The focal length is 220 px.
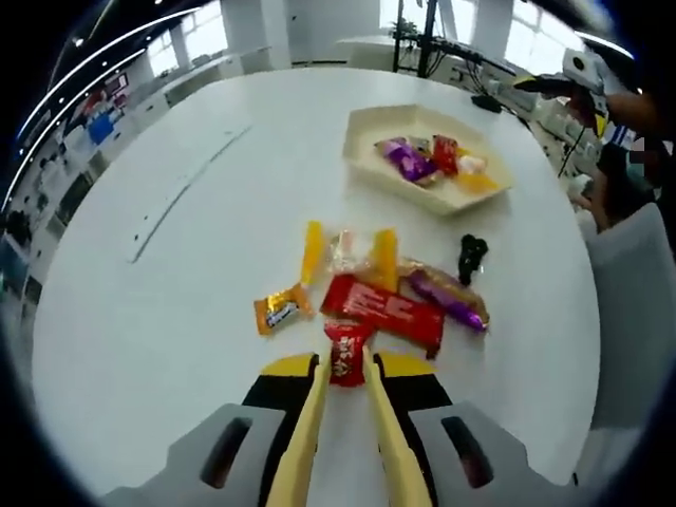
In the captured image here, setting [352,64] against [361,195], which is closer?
[361,195]

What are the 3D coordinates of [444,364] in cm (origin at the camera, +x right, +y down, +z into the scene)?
(7.0, 7.7, 13.5)

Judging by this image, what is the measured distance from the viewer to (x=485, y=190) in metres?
0.198

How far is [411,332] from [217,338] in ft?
0.473

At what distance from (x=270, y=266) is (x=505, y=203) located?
266 millimetres

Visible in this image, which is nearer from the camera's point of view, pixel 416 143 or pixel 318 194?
pixel 318 194

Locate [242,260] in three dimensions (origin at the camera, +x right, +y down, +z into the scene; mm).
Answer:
(-90, 3, 180)

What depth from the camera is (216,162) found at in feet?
0.858

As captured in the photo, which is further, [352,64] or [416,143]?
[352,64]

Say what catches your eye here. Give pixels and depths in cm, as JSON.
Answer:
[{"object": "table", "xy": [190, 275], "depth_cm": 17.3}, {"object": "red candy", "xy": [346, 355], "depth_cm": 12.5}]

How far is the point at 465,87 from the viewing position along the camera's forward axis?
2278 millimetres

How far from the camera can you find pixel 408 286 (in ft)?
0.522

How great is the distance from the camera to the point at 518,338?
0.454 ft

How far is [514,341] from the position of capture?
0.450 ft

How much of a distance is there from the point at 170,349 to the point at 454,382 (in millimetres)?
230

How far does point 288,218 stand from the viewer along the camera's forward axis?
0.201 metres

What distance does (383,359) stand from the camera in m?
0.091

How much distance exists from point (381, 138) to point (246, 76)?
2.432 feet
